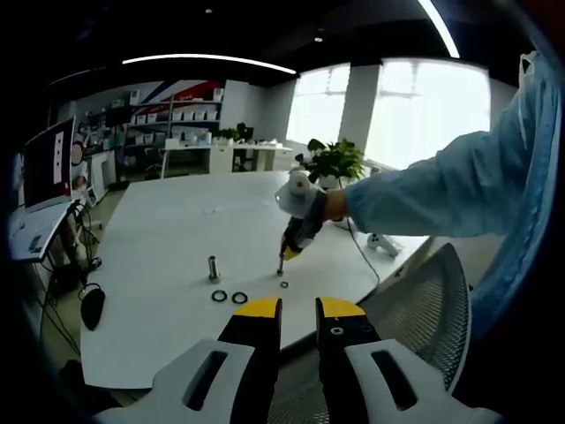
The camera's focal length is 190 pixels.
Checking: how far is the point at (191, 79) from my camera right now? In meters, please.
roughly 3.484 m
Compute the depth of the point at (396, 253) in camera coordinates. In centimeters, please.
roughly 60.0 cm
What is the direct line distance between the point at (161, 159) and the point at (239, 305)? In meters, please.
roughly 4.784 m
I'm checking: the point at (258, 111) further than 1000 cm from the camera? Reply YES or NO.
NO
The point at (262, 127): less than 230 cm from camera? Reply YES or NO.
NO
